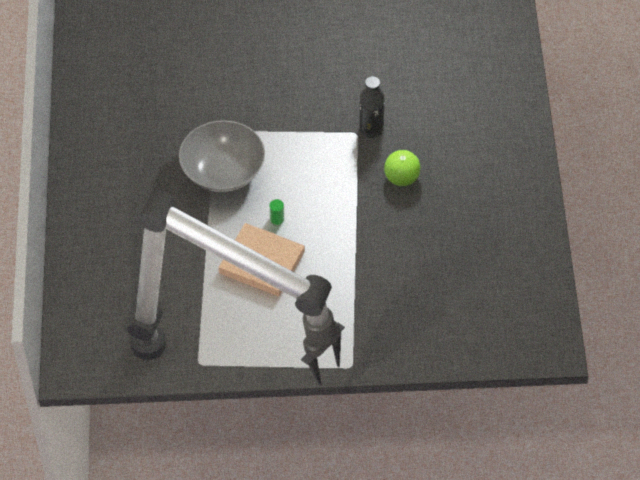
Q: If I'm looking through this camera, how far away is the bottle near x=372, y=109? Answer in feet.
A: 14.1 feet
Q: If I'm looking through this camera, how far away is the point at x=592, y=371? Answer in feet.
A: 16.8 feet
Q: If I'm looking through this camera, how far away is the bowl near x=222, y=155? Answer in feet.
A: 14.3 feet
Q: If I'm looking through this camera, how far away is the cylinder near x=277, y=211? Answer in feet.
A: 13.8 feet
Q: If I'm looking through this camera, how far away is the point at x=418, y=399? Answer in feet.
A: 16.7 feet
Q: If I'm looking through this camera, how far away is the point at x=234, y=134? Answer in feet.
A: 14.3 feet
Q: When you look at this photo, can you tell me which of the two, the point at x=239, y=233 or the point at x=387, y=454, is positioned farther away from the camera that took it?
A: The point at x=387, y=454
